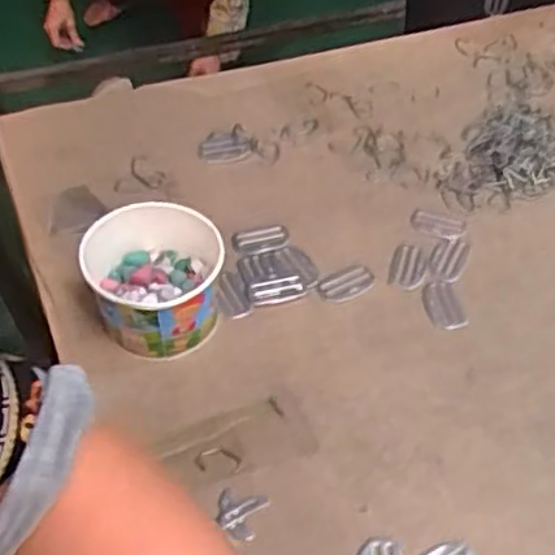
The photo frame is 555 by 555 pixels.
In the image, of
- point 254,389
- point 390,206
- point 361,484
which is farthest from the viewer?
point 390,206

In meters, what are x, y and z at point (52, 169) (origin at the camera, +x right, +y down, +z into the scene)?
(-0.193, -0.093, 0.711)

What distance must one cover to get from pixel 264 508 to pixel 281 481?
0.069 ft

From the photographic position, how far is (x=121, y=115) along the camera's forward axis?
0.751 m

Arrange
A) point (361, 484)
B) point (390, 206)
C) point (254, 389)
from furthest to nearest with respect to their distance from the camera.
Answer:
point (390, 206), point (254, 389), point (361, 484)

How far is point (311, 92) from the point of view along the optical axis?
2.569ft

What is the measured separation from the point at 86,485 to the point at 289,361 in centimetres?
23.1

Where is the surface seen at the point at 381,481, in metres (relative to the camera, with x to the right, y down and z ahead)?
(0.067, 0.131, 0.504)

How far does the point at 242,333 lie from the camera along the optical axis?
591 millimetres

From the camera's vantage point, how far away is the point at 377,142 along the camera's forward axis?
73.5cm

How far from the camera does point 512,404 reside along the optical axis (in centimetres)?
53.5

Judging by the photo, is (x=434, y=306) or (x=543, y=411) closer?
(x=543, y=411)

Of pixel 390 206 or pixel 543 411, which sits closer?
pixel 543 411

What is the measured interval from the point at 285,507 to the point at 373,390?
0.106 metres

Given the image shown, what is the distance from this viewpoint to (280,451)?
1.706 ft

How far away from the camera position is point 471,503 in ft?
1.615

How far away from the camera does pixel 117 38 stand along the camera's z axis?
7.466 feet

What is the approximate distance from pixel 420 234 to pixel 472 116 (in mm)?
176

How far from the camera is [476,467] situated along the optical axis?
0.505 m

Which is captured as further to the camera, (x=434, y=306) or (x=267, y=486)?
(x=434, y=306)

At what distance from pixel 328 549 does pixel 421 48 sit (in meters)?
0.553

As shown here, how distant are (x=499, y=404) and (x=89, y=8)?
2040 mm

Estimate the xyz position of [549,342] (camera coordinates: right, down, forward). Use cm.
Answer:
(20.3, 4.9, 57.8)
